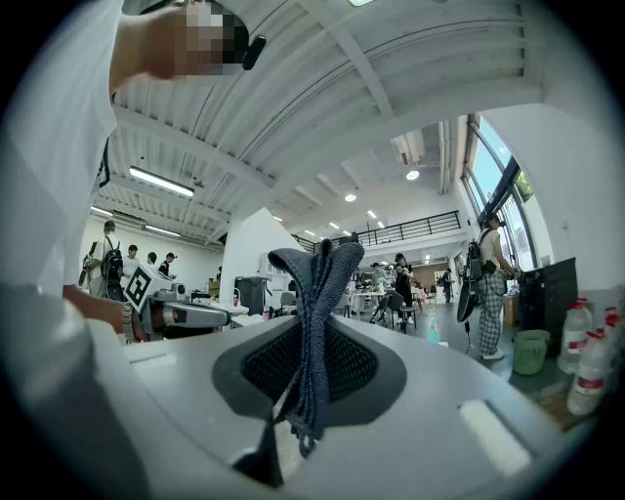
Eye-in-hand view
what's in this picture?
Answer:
A fisheye gripper view of a dark blue folded cloth held up in front of the camera, with people working in a big white room behind it.
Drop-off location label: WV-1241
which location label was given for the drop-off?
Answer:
The drop-off label is WV-1241.
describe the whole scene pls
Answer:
A wide fisheye view of a bright, white industrial-style room with a beamed ceiling, a railed upper level and tall windows on the right. A bunched dark blue fabric piece is upright at the gripper in the foreground, and a person in a white top with a blurred face is close by at the upper left. Several people stand or work in the background, with a green bin and red-capped plastic bottles on the right.
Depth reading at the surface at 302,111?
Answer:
The surface at 302,111 sits about 127cm away.
